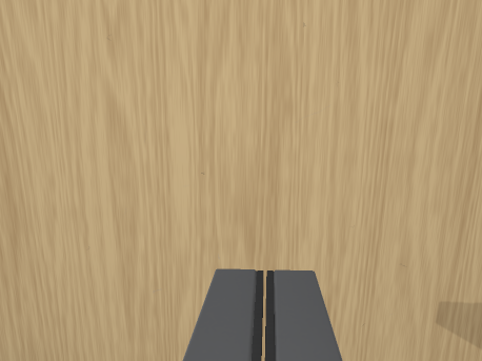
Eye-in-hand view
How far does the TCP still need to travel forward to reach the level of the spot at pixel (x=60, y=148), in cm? Close to 5.2 centimetres.
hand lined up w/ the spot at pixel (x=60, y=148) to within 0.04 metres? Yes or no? no
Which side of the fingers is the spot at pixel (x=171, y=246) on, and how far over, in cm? Something like 3.6 centimetres left.
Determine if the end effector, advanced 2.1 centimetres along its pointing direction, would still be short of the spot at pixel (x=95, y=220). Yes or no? yes
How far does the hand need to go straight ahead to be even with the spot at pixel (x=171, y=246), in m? 0.051 metres ahead.
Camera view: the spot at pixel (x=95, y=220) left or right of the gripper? Going by the photo, left.
